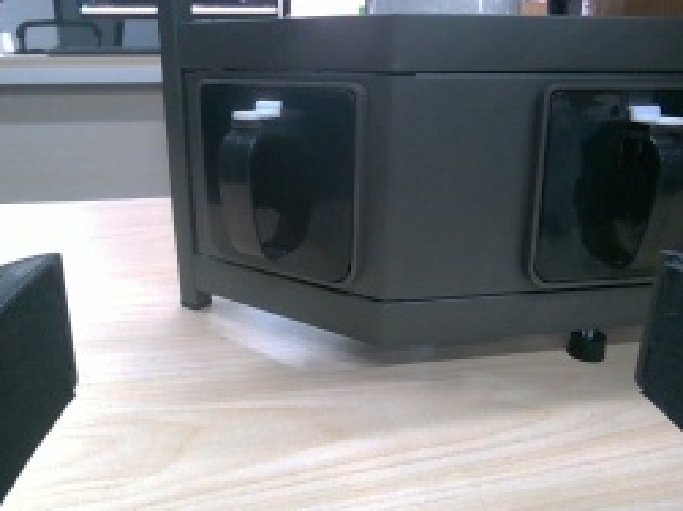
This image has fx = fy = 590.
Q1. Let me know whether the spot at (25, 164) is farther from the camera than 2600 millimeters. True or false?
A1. false

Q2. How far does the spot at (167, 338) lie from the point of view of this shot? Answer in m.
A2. 0.181 meters

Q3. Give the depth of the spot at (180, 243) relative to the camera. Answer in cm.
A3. 18.9 centimeters

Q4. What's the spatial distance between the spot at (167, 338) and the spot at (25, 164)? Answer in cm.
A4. 149.1 centimeters

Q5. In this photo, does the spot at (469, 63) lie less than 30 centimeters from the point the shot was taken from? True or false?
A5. true

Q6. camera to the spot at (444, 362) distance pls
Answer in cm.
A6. 17.2 centimeters

